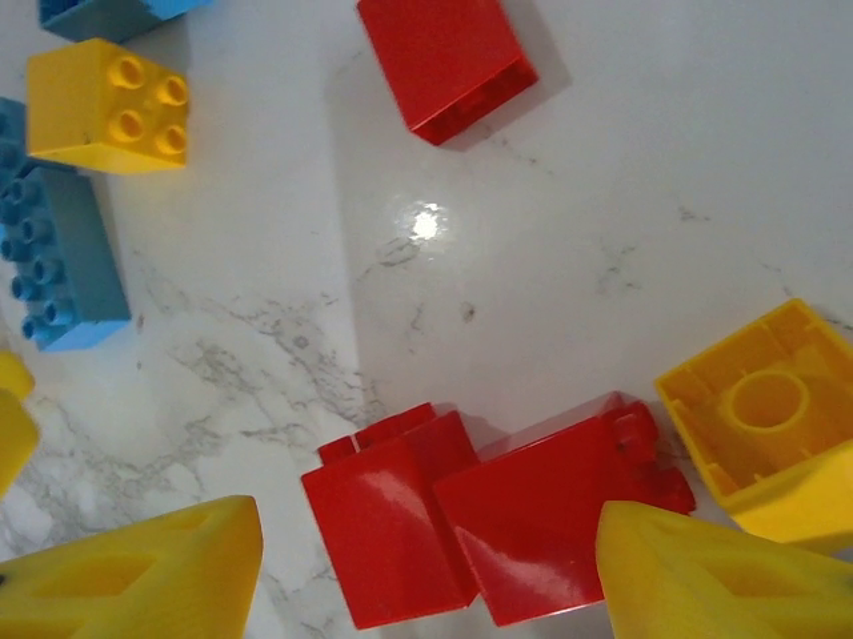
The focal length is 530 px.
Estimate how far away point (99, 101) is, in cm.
15.6
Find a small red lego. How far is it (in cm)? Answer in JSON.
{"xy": [397, 559], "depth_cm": 11.5}
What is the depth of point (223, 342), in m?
0.180
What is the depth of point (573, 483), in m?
0.097
